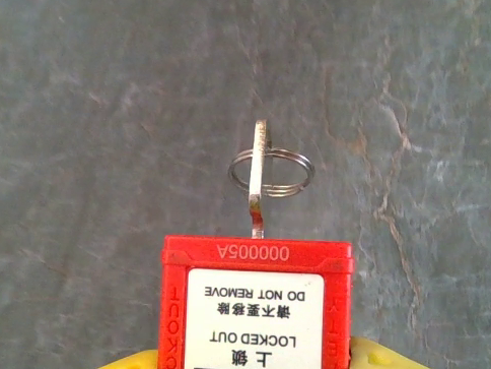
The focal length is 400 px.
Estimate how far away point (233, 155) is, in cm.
24.6
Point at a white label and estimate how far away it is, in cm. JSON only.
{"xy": [255, 322], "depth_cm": 7.7}
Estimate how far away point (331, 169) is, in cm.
22.8
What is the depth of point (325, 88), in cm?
25.6
